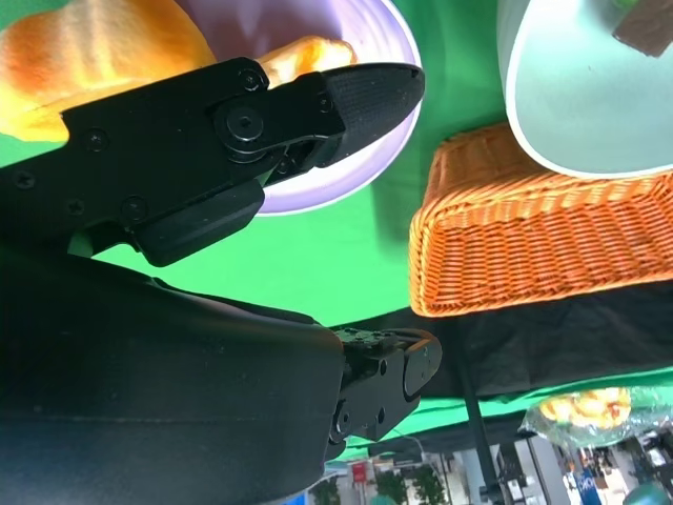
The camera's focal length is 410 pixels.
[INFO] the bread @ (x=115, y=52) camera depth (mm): 161
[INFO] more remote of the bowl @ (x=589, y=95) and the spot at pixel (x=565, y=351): spot at pixel (x=565, y=351)
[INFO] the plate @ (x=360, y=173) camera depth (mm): 301
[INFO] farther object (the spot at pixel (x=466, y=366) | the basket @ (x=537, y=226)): spot at pixel (x=466, y=366)
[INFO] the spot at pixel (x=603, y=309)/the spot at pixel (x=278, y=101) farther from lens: spot at pixel (x=603, y=309)
